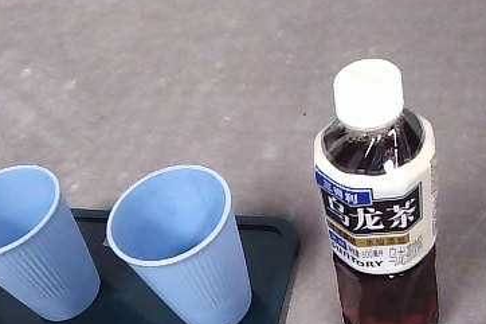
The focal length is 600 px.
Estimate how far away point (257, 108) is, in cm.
59.3
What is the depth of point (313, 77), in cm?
60.2
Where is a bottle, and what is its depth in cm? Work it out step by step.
Pixel: (375, 166)
Opposite edges: (325, 208), (435, 205)
Size in the image = sqrt((435 - 325)^2 + (208 - 205)^2) = 110 px
Actual size ≈ 5.4 cm
Distance = focal length * actual size / size in the image = 600 * 5.4 / 110 = 29.5 cm
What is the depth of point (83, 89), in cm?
67.8
